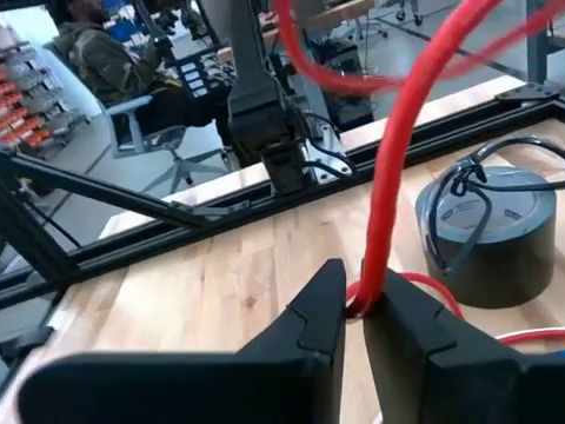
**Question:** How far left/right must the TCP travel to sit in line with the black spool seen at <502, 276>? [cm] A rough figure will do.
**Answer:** right by 13

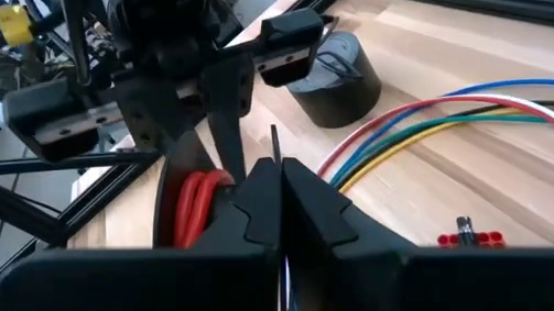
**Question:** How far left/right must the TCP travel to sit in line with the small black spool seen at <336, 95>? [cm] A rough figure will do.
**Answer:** right by 9

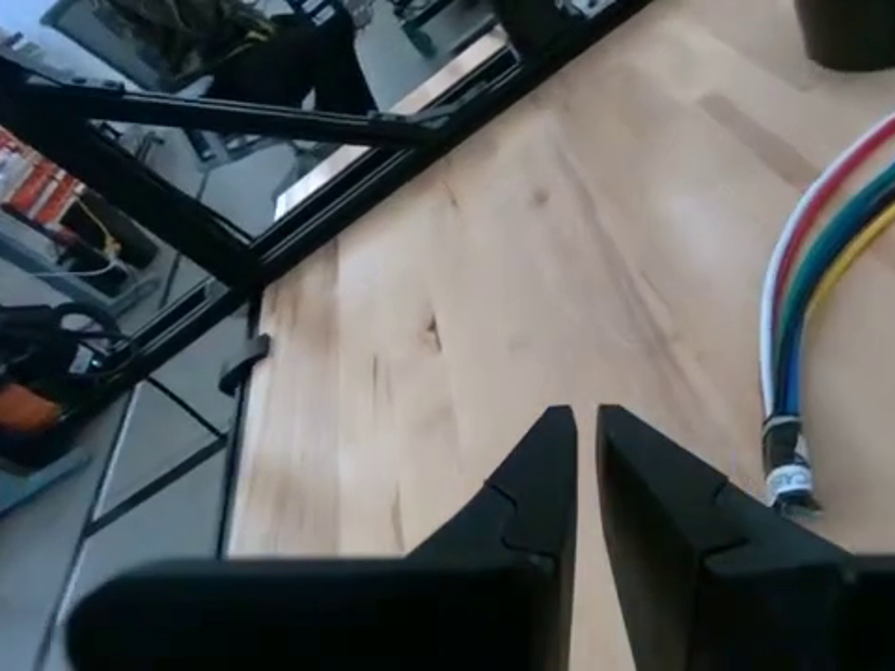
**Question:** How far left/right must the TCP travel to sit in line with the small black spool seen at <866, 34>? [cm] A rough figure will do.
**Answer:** right by 17

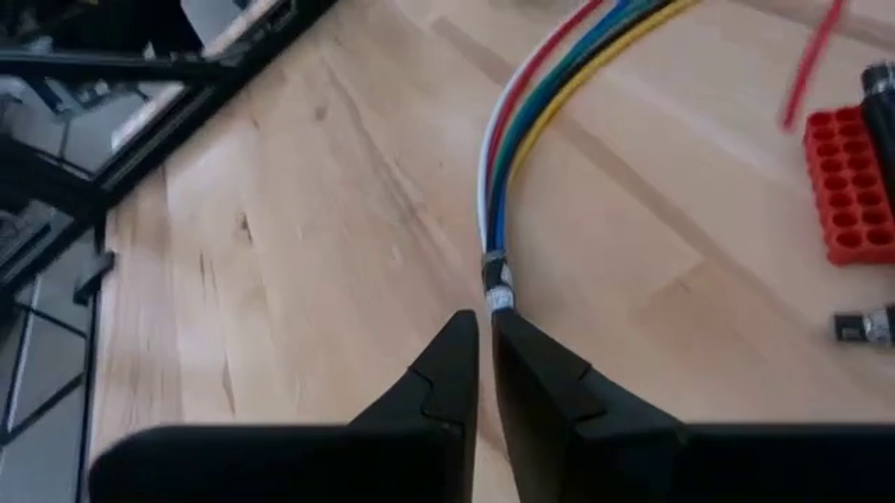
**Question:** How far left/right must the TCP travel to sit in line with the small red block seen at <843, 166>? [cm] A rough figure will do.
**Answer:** right by 14

